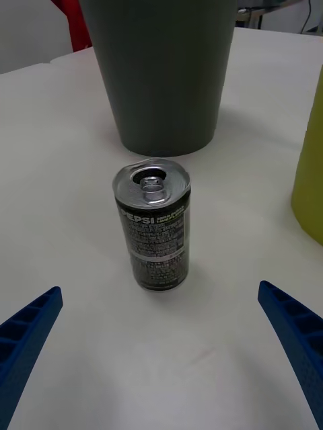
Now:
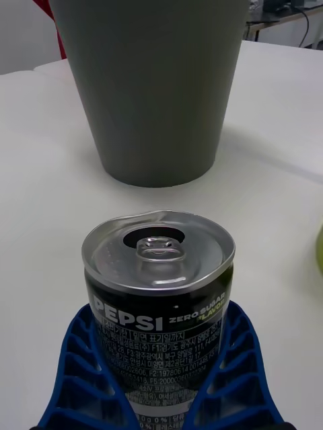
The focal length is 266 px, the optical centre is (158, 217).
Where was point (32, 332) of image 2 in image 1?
[80, 252]
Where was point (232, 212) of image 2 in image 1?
[226, 174]
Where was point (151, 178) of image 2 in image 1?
[161, 149]
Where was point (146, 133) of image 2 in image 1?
[157, 111]
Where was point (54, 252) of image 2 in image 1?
[88, 204]
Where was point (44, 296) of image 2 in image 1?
[85, 232]
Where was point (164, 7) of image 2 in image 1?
[172, 14]
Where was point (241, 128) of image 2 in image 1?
[236, 109]
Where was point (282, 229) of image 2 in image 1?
[265, 185]
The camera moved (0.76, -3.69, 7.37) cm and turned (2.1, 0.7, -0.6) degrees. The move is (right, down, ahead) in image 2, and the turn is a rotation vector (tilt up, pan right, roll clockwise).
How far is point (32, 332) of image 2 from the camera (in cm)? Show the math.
Same point in image 1: (80, 252)
Lens distortion: small
With the camera's turn undone = (80, 252) rotated by (-2.1, -0.7, 0.6) degrees = (76, 261)
Parallax in y = 261 - 332 = -71 px
Pixels from centre = 261 - 217 = 44 px
Depth = (focal length · move down - pixels from centre · move ahead) / parallax = (266 · (-3.69) - 44 · 7.37) / (-71) = (-981.54 - 324.28) / (-71) = -1305.82 / (-71) = 18.4 cm
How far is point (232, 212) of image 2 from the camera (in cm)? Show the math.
Same point in image 1: (226, 174)
Lens distortion: small
With the camera's turn undone = (226, 174) rotated by (-2.1, -0.7, 0.6) degrees = (223, 185)
Parallax in y = 185 - 212 = -27 px
Pixels from centre = 185 - 217 = -32 px
Depth = (focal length · move down - pixels from centre · move ahead) / parallax = (266 · (-3.69) - (-32) · 7.37) / (-27) = (-981.54 - (-235.84)) / (-27) = -745.7 / (-27) = 27.6 cm
